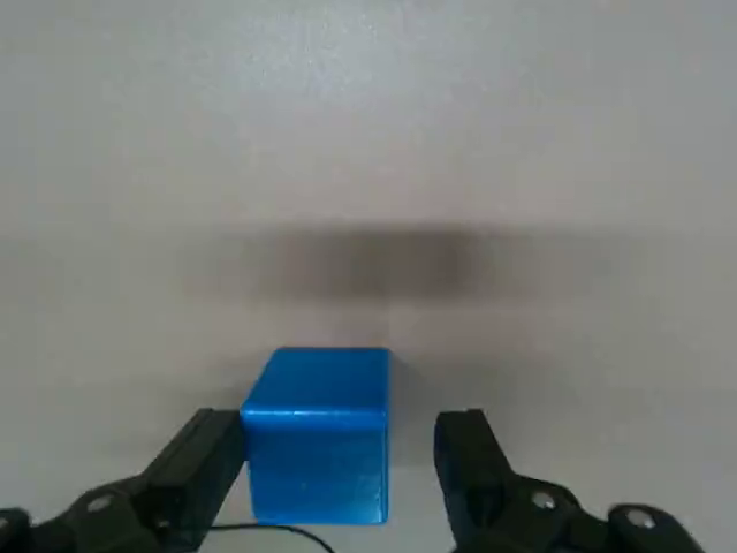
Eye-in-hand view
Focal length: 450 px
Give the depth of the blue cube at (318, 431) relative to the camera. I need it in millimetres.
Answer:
147
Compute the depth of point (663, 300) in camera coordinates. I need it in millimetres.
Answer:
180
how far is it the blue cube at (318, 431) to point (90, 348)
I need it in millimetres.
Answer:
119
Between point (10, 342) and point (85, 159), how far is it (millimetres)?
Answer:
92
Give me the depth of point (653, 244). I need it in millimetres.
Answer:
174
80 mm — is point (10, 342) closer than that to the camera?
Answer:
No.
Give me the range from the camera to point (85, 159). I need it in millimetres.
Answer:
172
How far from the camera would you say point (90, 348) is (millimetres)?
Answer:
195
